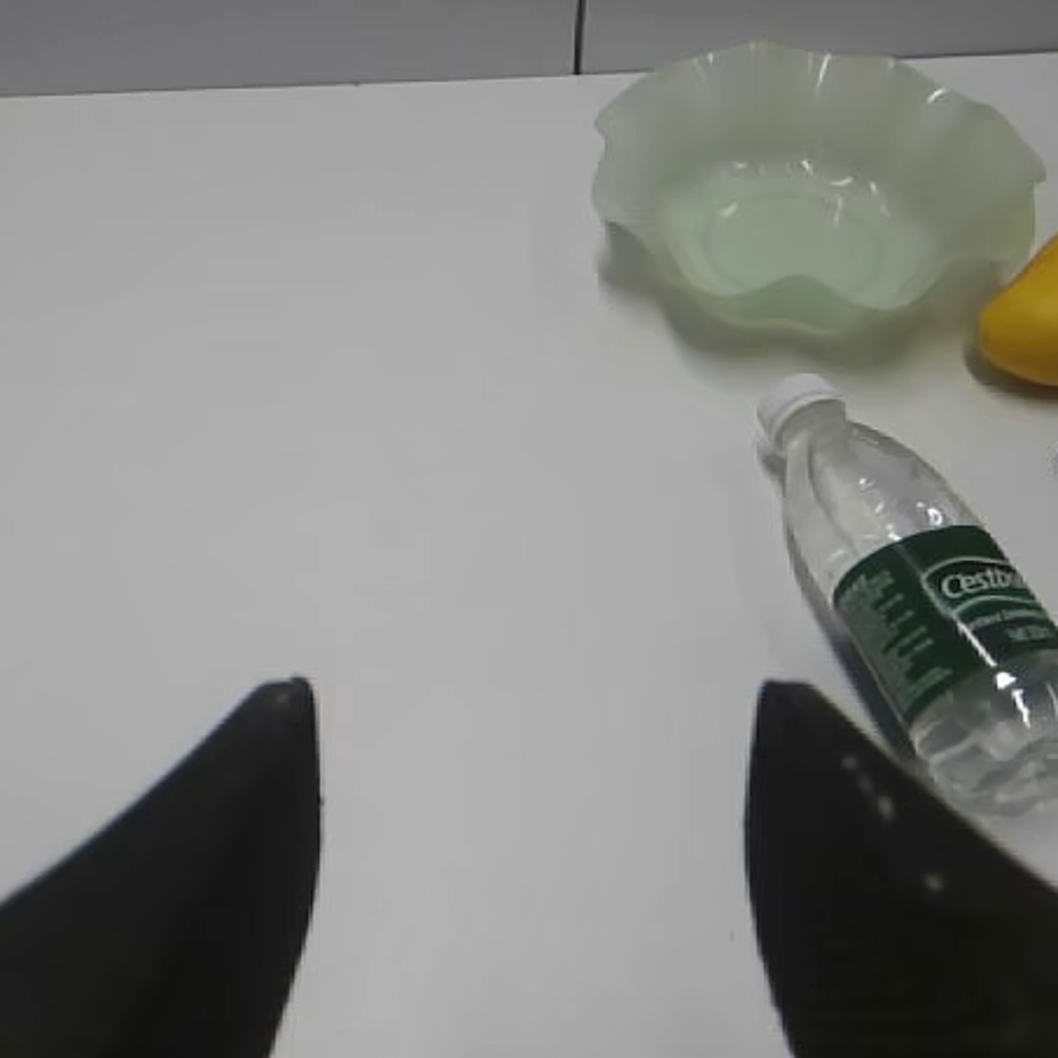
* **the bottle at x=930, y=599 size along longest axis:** 17.8 centimeters
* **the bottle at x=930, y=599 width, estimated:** 6.7 centimeters
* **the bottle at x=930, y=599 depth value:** 37.2 centimeters
